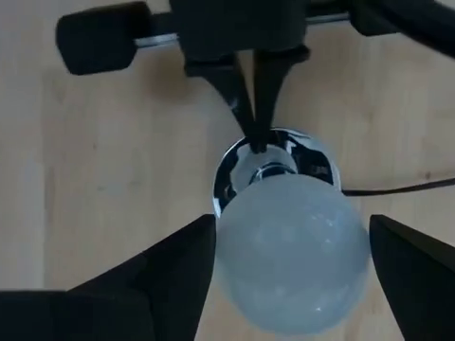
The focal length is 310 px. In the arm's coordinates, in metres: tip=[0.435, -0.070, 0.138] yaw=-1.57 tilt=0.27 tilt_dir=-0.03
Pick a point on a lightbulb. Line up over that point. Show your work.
Lightbulb: pixel (290, 241)
Where the gripper would land: (292, 224)
Gap right in the image ≈ -0.001 m
Gap up in the image ≈ -0.004 m
Image right, in the arm's axes = (cos(yaw), sin(yaw)) = (cos(-1.57), sin(-1.57)) = (0.001, -1.000)
Image up, in the arm's axes = (-sin(yaw), cos(yaw)) = (1.000, 0.001)
Move = gap right × image right + gap up × image up = -0.001 × (0.001, -1.000) + (-0.004) × (1.000, 0.001) = (-0.004, 0.001) m
Goal = tip + move = (0.435, -0.070) + (-0.004, 0.001) = (0.431, -0.069) m
Length of the move = √((-0.004)² + 0.001²) = 0.004 m
Lined up before moving (within 0.02 m)? 0.004 < 0.02, so yes
